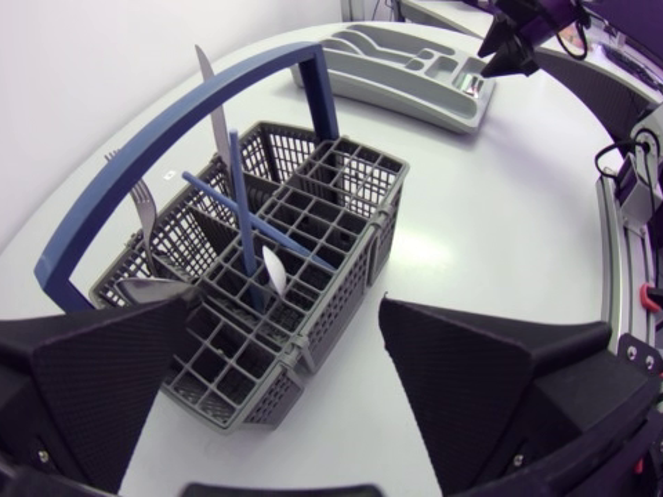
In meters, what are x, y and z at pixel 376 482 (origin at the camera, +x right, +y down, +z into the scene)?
(0.046, 0.192, 0.204)

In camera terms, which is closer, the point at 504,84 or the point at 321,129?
the point at 321,129

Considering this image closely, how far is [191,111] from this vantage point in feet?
0.37

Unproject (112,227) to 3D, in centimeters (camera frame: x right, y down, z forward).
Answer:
(-31.0, -2.6, 36.7)

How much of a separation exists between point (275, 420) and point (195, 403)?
98 millimetres

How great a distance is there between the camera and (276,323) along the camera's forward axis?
16.6 centimetres

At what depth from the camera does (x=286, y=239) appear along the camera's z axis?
0.604 feet

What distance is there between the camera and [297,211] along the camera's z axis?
204mm

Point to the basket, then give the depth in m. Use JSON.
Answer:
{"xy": [322, 222], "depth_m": 0.198}

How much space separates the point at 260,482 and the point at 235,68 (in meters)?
0.30

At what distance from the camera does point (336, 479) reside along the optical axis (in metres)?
0.21

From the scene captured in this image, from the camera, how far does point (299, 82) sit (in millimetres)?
516

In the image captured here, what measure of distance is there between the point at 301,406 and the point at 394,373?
84 mm

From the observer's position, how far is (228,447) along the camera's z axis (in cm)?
22.2

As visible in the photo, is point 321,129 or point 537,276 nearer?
point 321,129

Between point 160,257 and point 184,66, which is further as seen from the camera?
point 184,66

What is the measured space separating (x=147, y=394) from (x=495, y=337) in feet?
0.27

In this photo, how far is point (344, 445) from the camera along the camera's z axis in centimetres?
22.4
